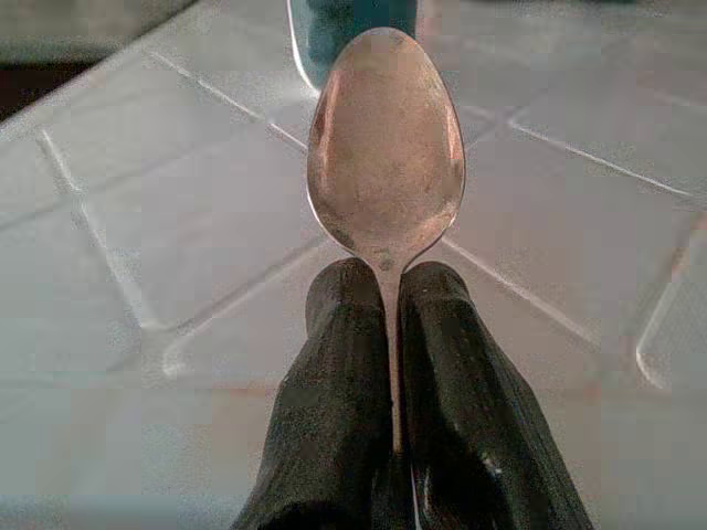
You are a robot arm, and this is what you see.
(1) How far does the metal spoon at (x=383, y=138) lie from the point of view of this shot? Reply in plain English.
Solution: 12.0 centimeters or so.
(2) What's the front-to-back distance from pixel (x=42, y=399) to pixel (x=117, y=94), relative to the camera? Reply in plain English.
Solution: Pixel (x=117, y=94) is 17.5 centimeters farther back.
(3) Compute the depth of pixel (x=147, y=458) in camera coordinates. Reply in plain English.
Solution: Roughly 10.4 centimeters from the viewpoint.
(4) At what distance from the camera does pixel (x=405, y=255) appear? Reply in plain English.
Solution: Maybe 11.5 centimeters.
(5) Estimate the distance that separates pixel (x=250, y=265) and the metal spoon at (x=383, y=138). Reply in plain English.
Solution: Somewhere around 6.6 centimeters.
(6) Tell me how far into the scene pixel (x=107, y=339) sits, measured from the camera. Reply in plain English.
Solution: The depth is 13.2 centimeters.
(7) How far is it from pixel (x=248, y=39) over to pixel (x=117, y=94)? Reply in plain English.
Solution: They're about 13.7 centimeters apart.
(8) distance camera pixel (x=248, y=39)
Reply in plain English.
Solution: Around 38.3 centimeters.
